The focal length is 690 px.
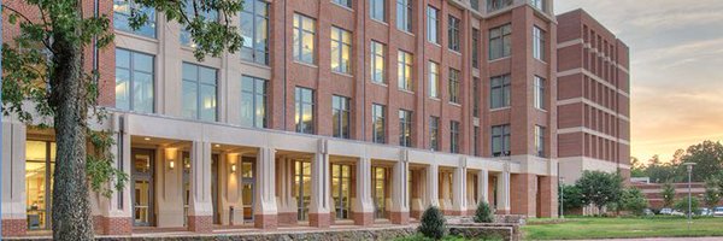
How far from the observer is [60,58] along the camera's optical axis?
1291 centimetres

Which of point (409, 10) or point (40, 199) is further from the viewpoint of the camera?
point (409, 10)

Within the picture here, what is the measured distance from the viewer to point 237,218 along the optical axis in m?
29.8

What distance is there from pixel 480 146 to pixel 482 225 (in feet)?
77.3

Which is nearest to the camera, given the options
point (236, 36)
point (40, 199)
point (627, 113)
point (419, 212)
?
point (236, 36)

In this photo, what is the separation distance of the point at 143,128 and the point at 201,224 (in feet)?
13.8

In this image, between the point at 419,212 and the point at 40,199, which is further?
the point at 419,212

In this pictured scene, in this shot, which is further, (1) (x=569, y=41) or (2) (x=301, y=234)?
(1) (x=569, y=41)

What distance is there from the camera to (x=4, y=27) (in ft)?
70.3

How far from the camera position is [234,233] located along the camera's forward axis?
80.1 ft

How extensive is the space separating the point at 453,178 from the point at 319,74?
13.2 metres

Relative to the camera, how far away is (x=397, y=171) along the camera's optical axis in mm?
36375

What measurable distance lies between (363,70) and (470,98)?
1286 cm

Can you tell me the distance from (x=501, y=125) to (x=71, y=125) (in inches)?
1644

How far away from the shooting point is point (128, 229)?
22.5 metres

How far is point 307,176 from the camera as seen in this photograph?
3384cm

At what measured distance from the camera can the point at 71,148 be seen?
503 inches

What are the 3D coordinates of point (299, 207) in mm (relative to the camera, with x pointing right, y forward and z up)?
(-2981, 33250, -4196)

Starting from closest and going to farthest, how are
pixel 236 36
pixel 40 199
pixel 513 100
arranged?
pixel 236 36 → pixel 40 199 → pixel 513 100

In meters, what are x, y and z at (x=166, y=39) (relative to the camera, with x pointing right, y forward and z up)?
(-7.50, 26.67, 3.13)

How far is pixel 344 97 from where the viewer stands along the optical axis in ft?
117

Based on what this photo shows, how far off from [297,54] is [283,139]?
5.18m

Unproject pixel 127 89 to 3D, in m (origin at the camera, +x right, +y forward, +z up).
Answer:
(-8.60, 25.39, 1.13)
